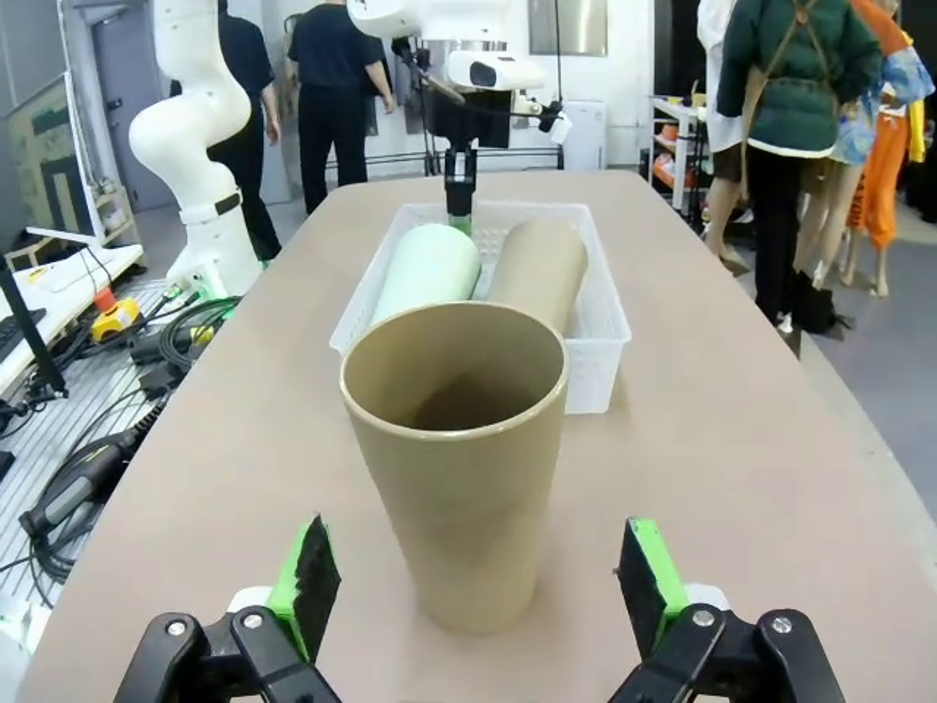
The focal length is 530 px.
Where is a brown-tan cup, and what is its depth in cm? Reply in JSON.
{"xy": [454, 387], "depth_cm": 25.0}
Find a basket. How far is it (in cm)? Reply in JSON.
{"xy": [593, 366], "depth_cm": 36.2}
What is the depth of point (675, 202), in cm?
274.5
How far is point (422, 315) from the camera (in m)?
0.227
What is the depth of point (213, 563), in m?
0.304
